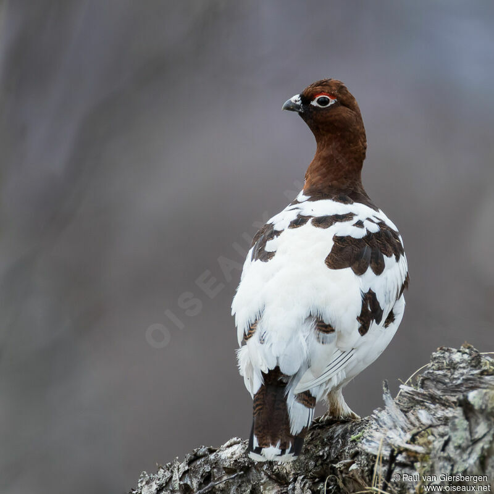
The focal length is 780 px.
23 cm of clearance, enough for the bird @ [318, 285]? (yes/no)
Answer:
yes
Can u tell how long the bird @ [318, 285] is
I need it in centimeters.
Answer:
About 35.0 cm.
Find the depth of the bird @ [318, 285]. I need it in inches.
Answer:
Looks like 27.6 in.
